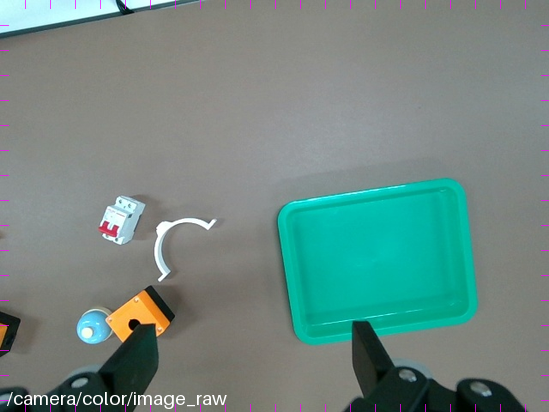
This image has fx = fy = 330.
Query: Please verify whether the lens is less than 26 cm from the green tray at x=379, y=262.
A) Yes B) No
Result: B
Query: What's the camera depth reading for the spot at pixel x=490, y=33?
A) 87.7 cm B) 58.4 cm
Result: B
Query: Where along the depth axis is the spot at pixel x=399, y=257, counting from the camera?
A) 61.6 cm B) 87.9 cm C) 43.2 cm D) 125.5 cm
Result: A
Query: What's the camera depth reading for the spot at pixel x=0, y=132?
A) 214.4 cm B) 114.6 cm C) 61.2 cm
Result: C
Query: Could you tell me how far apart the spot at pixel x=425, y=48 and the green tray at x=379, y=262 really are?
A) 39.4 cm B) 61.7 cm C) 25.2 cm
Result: A
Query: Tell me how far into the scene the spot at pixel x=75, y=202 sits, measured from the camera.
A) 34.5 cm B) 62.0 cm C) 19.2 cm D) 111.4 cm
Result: B
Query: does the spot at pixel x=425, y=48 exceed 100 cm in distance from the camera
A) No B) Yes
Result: A
